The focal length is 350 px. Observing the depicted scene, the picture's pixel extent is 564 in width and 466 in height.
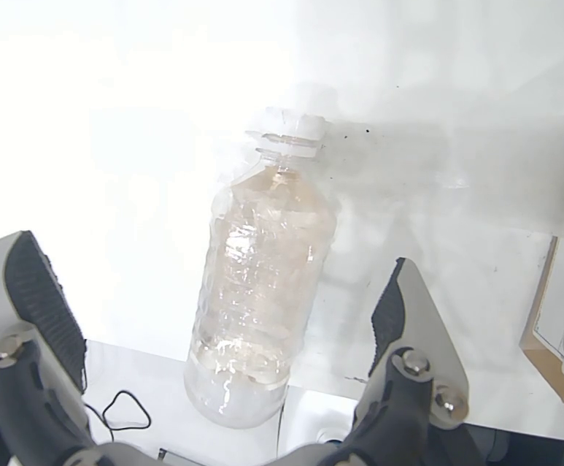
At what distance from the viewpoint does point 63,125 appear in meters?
0.218

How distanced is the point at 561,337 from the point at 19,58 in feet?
1.217

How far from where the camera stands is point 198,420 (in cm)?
104.3

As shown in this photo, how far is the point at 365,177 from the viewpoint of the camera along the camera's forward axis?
0.214 meters

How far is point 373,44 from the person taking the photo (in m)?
0.194

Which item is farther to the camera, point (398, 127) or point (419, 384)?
point (398, 127)

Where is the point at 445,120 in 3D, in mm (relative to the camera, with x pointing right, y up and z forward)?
(86, 60, 202)

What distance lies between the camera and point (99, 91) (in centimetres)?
21.0

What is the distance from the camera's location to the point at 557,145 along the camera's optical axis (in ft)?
0.662

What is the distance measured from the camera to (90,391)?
1.056m

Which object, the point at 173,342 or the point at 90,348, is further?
the point at 90,348

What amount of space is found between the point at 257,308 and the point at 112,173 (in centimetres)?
13.7

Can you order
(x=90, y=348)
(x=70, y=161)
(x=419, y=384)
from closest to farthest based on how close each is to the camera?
(x=419, y=384) → (x=70, y=161) → (x=90, y=348)

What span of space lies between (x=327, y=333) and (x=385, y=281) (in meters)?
0.053

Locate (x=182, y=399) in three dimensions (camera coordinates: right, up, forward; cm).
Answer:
(-30.2, -51.6, 102.5)

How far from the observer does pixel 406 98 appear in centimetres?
20.0

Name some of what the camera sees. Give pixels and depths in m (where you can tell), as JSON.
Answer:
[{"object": "clear bottle", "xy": [263, 277]}, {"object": "table", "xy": [93, 38], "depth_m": 0.200}]
